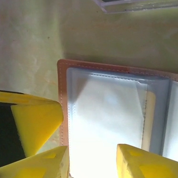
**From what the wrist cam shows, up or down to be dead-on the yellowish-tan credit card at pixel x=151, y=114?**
Up, toward the yellowish-tan credit card at pixel x=151, y=114.

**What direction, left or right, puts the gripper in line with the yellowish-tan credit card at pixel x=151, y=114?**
Right!

